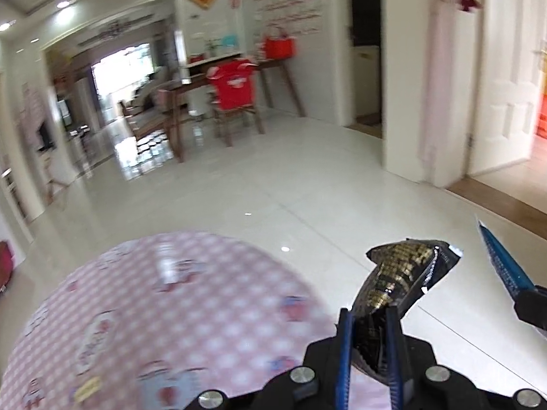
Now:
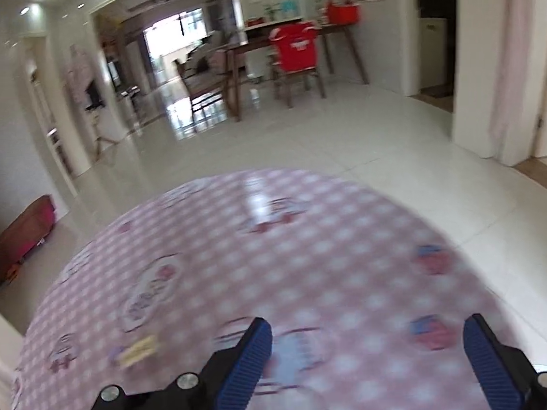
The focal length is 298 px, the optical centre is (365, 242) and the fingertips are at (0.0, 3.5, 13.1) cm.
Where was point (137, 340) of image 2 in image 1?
[87, 380]
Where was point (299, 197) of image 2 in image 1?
[199, 258]
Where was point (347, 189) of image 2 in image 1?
[236, 248]
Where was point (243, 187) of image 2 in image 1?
[157, 251]
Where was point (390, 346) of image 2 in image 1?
[253, 380]
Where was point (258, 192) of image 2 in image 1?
[167, 257]
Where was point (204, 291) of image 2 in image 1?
[130, 341]
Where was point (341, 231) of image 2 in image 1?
[227, 288]
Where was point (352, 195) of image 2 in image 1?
[239, 254]
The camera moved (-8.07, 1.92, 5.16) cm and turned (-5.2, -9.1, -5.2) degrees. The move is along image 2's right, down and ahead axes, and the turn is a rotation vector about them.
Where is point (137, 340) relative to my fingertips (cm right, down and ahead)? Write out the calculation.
Match in image 1: (87, 380)
Lens distortion: too large to triangulate
Depth ≈ 19.1 cm
Right of the camera ≈ -19.7 cm
Down from the camera ≈ 8.4 cm
From the fingertips = (right, down, depth) - fingertips = (-19.7, 8.4, 19.1) - (0.0, 3.5, 13.1) = (-19.7, 4.9, 6.0) cm
Would closing now pinch that exact spot? no
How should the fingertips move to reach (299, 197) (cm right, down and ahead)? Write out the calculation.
Match in image 1: (199, 258)
Lens distortion: too large to triangulate
Depth ≈ 30.0 cm
Right of the camera ≈ -6.9 cm
Down from the camera ≈ -4.6 cm
From the fingertips = (right, down, depth) - fingertips = (-6.9, -4.6, 30.0) - (0.0, 3.5, 13.1) = (-6.9, -8.1, 16.9) cm
Would closing now pinch that exact spot? no
